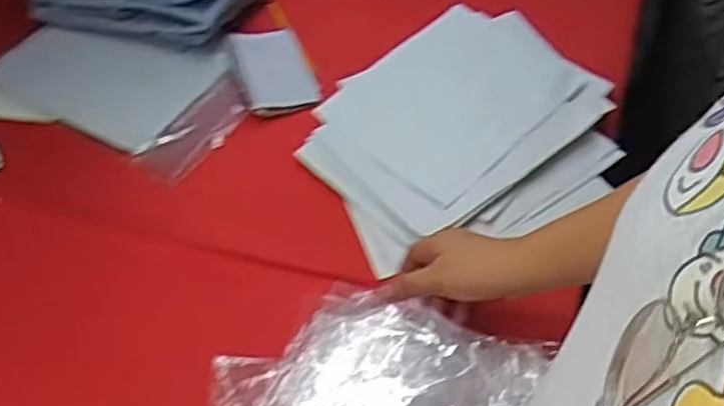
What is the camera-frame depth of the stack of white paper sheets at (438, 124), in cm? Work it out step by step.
Edges: (362, 249), (609, 81)
Actual size across the view ≈ 34.4 cm
Size in pixels = √((609 − 362)² + (249 − 81)²) = 299 px
Focal length ≈ 700 px
Distance = focal length × actual size ÷ size in pixels = 700 × 34.4 ÷ 299 = 80.5 cm
